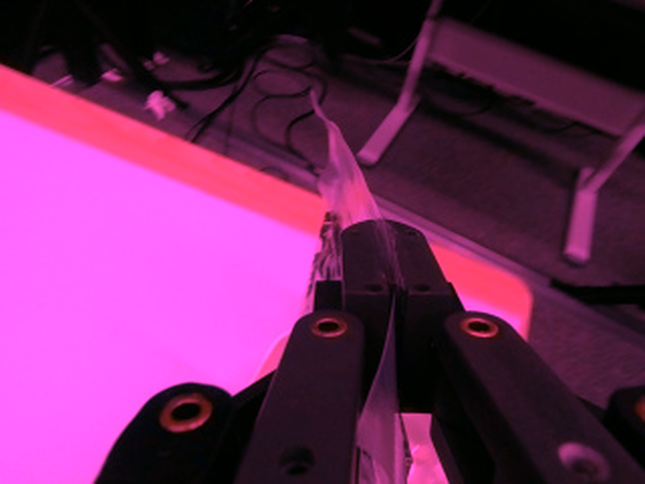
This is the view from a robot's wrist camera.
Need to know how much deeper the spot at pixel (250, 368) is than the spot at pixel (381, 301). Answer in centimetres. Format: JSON {"estimate_cm": 28.2}
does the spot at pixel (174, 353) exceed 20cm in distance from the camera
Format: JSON {"estimate": true}
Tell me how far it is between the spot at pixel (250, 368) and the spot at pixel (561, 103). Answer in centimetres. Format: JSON {"estimate_cm": 144.4}
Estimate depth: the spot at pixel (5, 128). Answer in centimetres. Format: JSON {"estimate_cm": 49.3}
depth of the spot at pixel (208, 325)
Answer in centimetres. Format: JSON {"estimate_cm": 38.0}
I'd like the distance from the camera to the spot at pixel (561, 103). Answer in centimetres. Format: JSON {"estimate_cm": 139.7}
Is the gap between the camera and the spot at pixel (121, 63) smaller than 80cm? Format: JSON {"estimate": false}
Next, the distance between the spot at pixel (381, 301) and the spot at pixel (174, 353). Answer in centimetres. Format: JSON {"estimate_cm": 32.0}
